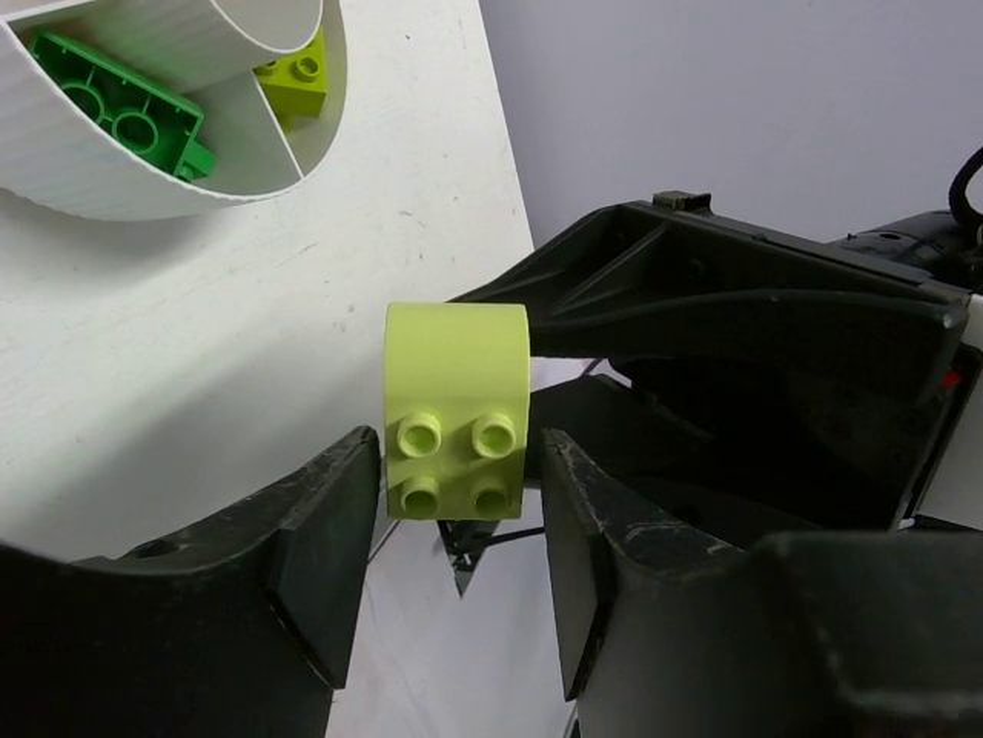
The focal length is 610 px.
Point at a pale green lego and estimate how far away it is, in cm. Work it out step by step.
Location: (455, 354)
Opposite edges: (456, 303), (456, 518)
Span in the image = 518 - 303 = 215 px
True span ≈ 5.0 cm
Depth = focal length × true span / span in the image = 610 × 5.0 / 215 = 14.2 cm
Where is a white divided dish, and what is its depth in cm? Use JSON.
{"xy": [63, 162], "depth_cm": 18.2}
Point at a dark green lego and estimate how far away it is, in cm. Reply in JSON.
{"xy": [155, 122], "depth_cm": 19.8}
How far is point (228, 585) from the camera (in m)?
0.062
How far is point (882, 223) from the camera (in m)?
0.604
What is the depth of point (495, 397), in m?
0.132
